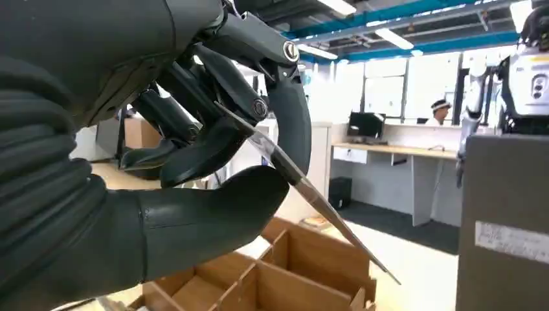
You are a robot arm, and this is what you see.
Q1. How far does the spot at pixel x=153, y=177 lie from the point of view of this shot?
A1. Estimated at 1093 millimetres.

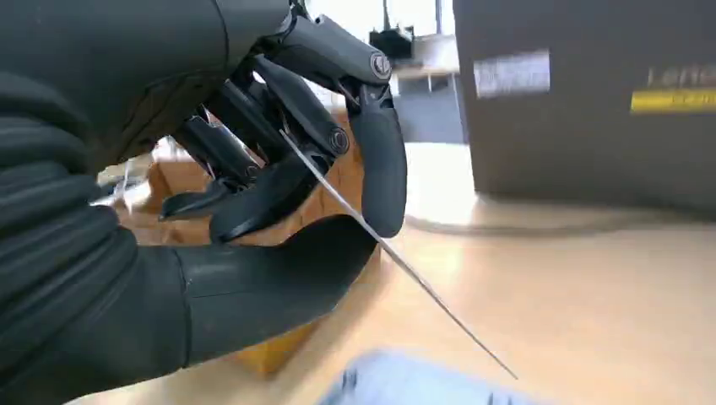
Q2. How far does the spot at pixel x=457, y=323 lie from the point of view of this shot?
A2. Estimated at 251 millimetres.

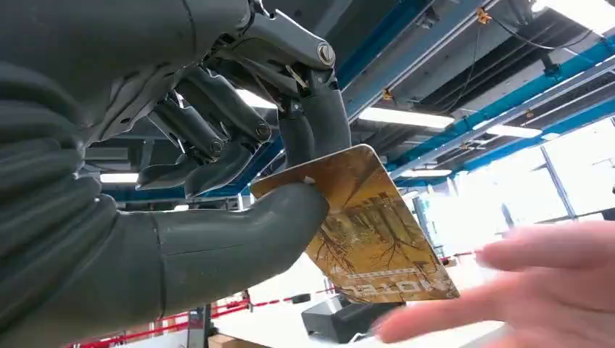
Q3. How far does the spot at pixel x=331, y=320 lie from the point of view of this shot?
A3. Estimated at 451 millimetres.

